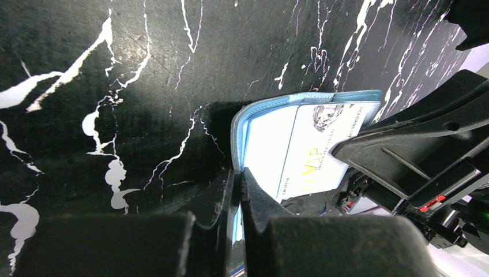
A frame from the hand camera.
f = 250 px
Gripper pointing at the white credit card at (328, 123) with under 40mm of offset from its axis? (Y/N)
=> N.
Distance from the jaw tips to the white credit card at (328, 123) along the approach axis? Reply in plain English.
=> In the gripper's forward direction, the gap from the tips to the white credit card at (328, 123) measures 38mm.
